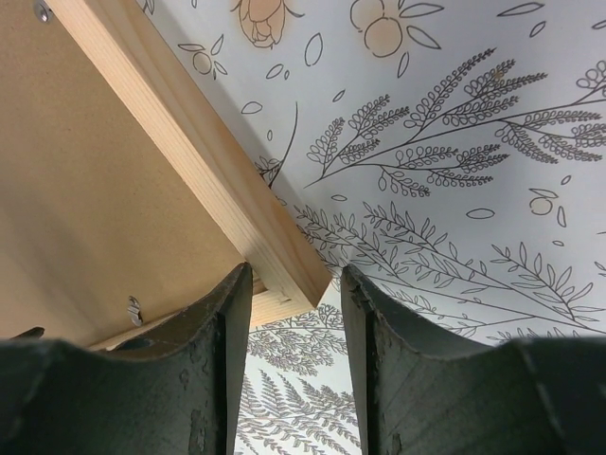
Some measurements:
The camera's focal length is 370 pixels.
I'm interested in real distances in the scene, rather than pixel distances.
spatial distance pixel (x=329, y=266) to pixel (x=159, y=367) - 11.1 cm
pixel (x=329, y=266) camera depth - 15.5 cm
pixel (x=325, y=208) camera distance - 14.1 cm
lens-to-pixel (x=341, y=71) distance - 11.3 cm
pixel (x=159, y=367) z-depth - 4.8 cm
